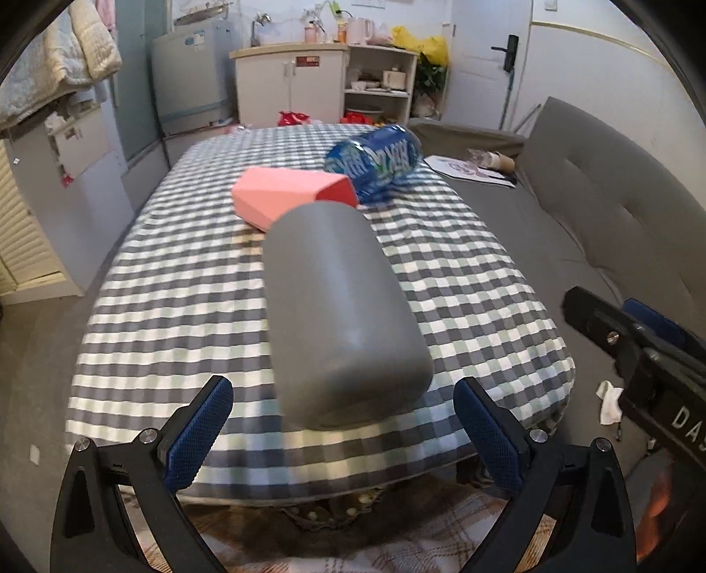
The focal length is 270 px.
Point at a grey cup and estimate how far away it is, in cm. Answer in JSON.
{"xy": [340, 309], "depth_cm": 10.1}
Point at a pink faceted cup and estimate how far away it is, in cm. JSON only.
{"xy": [294, 196], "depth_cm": 17.2}
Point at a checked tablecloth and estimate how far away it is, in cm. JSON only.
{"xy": [177, 282], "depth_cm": 19.2}
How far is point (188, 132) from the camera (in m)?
1.371
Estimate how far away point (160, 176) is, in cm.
144.4
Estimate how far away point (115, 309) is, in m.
0.170
